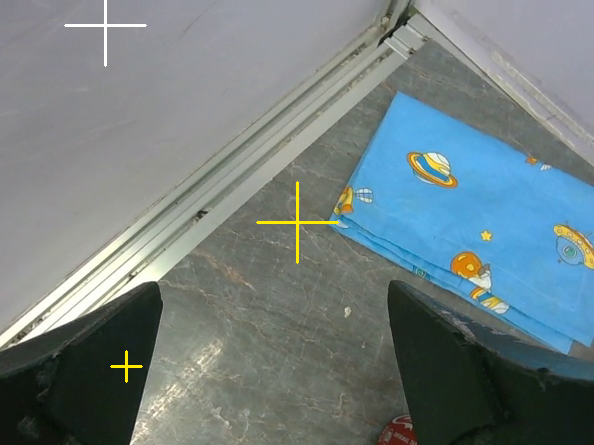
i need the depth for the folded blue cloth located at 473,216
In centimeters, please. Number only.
40.4
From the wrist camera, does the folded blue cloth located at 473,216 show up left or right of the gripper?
right
